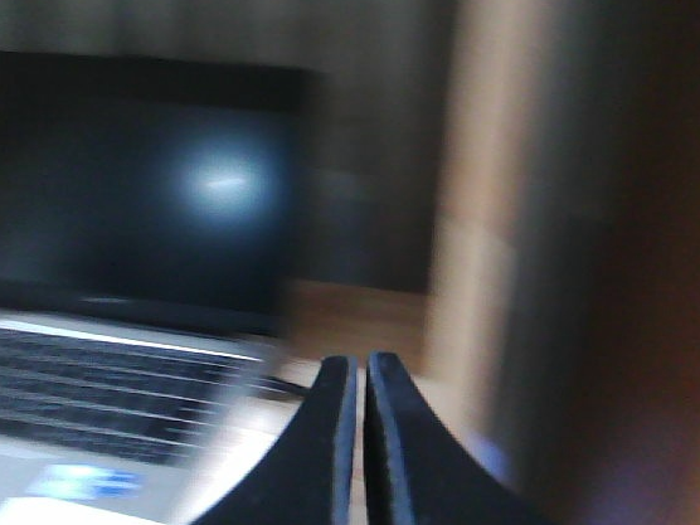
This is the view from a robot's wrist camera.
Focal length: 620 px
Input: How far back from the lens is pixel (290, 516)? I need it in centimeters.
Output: 6.7 centimeters
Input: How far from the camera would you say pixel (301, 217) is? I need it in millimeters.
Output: 500 millimeters
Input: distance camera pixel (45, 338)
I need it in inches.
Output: 19.0 inches
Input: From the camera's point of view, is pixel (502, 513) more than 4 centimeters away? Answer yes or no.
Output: yes
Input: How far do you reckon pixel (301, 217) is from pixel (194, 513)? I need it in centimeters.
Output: 23.7 centimeters
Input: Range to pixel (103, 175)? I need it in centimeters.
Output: 51.5 centimeters
